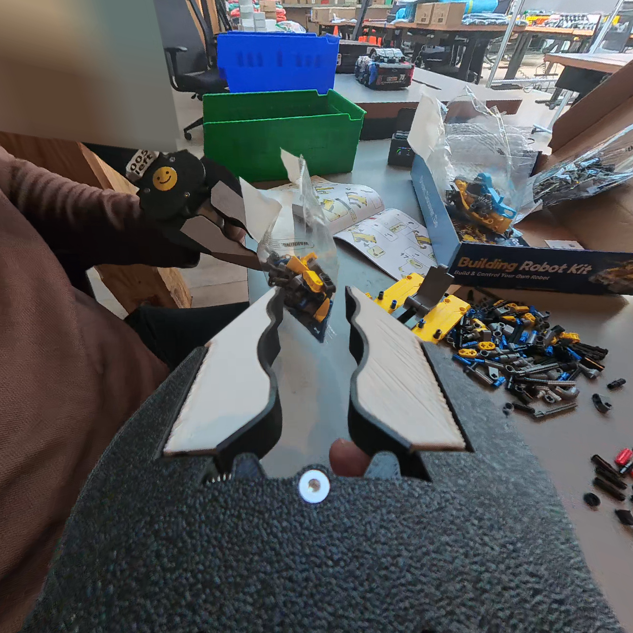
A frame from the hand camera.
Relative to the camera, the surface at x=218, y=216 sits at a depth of 28.3 cm.
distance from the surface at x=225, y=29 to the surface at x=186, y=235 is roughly 544.2 cm
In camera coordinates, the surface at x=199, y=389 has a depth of 7.7 cm.
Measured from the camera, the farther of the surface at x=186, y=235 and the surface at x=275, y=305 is the surface at x=186, y=235.
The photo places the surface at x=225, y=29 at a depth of 377.0 cm.
